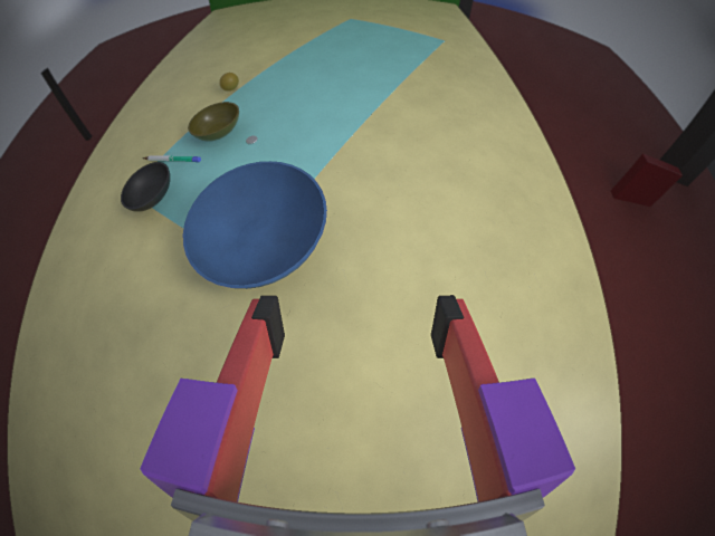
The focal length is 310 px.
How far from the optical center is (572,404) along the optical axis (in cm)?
25.8

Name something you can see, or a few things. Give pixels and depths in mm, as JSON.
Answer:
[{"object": "pencil", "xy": [174, 159], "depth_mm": 392}, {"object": "bowl", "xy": [255, 225], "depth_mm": 342}, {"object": "ball", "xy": [228, 82], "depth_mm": 449}, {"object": "coin", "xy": [251, 140], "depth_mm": 409}]

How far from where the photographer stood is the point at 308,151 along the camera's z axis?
1.309 feet

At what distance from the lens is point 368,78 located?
485 millimetres

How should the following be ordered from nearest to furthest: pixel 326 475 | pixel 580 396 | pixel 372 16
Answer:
pixel 326 475 < pixel 580 396 < pixel 372 16

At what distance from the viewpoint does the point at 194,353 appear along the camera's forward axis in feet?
0.925

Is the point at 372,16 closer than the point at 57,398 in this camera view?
No

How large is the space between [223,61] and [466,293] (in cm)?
67.2

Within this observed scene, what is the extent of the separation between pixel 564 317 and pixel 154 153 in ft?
2.076

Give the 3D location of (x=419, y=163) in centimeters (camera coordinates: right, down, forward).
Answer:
(8.2, -13.9, 39.2)

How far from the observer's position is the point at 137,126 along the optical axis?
17.67 inches

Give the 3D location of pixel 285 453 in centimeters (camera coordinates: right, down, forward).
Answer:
(-6.6, 17.0, 24.4)

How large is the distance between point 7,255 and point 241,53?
8.420ft

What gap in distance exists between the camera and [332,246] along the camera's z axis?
1.103ft

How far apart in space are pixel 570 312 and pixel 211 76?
2.434ft

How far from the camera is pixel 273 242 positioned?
1.091 feet

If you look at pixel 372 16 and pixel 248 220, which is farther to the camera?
pixel 372 16

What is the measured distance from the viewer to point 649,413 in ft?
3.047
